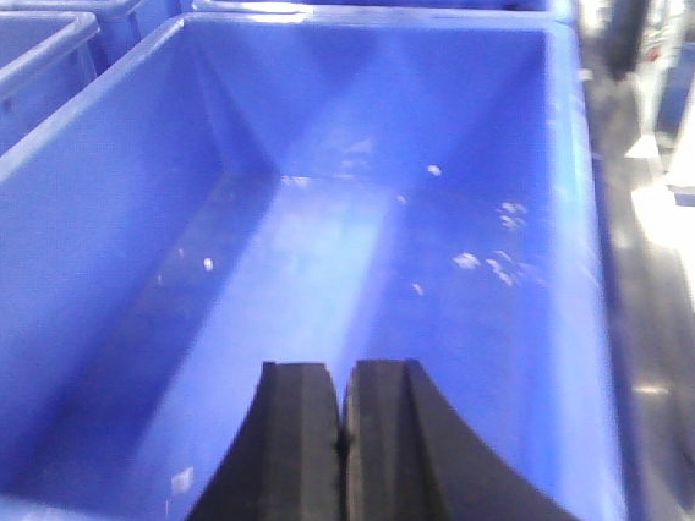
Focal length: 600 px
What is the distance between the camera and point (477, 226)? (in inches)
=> Somewhere near 22.2 inches.
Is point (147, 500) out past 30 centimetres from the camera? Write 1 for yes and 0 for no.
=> 1
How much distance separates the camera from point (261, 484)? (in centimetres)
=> Estimated at 8.2 centimetres.
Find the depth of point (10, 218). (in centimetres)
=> That's 36.0 centimetres.
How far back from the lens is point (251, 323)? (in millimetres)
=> Roughly 494 millimetres from the viewpoint.
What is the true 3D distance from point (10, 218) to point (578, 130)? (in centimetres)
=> About 34.7 centimetres.
